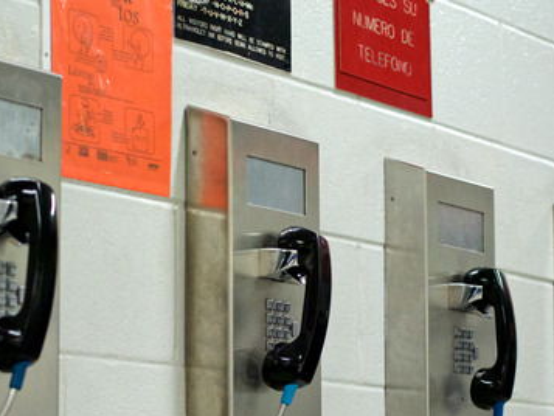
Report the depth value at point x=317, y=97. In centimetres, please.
Approximately 237.3 centimetres.
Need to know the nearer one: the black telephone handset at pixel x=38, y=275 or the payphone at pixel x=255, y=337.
Going with the black telephone handset.
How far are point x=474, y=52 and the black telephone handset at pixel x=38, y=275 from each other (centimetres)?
Roughly 95.9 centimetres in a straight line.
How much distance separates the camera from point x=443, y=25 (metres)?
Maybe 2.567 metres.
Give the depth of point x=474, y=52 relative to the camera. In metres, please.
The camera is 2.620 metres from point x=474, y=52.
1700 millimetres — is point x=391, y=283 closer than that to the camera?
No
